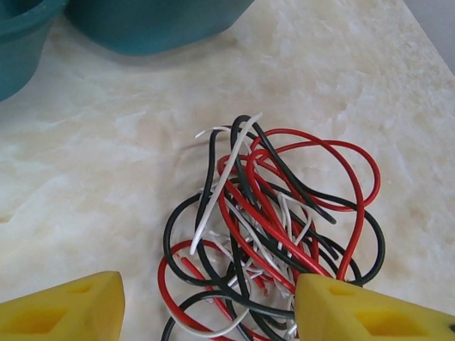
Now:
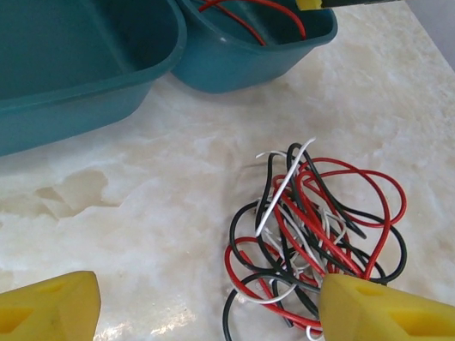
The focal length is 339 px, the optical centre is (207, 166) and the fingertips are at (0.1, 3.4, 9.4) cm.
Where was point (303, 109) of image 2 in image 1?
[256, 69]
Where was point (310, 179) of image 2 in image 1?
[264, 157]
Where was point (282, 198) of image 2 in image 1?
[229, 187]
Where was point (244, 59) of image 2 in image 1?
[174, 7]
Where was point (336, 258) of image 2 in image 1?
[300, 262]
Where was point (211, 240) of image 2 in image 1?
[144, 249]
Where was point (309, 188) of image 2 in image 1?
[265, 168]
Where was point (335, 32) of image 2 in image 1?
out of view
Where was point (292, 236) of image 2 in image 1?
[242, 235]
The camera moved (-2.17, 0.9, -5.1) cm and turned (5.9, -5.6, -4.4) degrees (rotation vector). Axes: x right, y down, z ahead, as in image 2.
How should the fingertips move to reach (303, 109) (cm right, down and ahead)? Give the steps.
In image 1: (256, 69)
Lens distortion: small
Corrected for the turn = (256, 69) rotated by (-5.9, 5.6, 4.4) degrees = (295, 110)
Parallax in x = 295 - 303 = -8 px, too small to triangulate
Estimated depth: about 32.2 cm
Right of the camera = (x - centre x) * depth / focal length = (303 - 207) * 32.2 / 339 = 9.1 cm
Down from the camera = (y - centre y) * depth / focal length = (109 - 166) * 32.2 / 339 = -5.4 cm
From the fingertips = (right, down, depth) - fingertips = (9.1, -5.4, 32.2) - (0.1, 3.4, 9.4) = (9.0, -8.8, 22.8) cm
Between the fingers? no
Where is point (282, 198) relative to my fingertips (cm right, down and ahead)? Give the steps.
In image 1: (229, 187)
Lens distortion: small
Corrected for the turn = (229, 187) rotated by (-5.9, 5.6, 4.4) degrees = (260, 226)
Parallax in y = 226 - 198 = 28 px
Pixels from centre = 226 - 166 = 60 px
Depth = (focal length * move down - pixels from centre * move ahead) / parallax = (339 * 0.9 - 60 * (-5.1)) / 28 = (305.1 - (-306)) / 28 = 611.1 / 28 = 21.8 cm
Right of the camera = (x - centre x) * depth / focal length = (282 - 207) * 21.8 / 339 = 4.8 cm
Down from the camera = (y - centre y) * depth / focal length = (198 - 166) * 21.8 / 339 = 2.1 cm
From the fingertips = (right, down, depth) - fingertips = (4.8, 2.1, 21.8) - (0.1, 3.4, 9.4) = (4.7, -1.3, 12.4) cm
Between the fingers? no
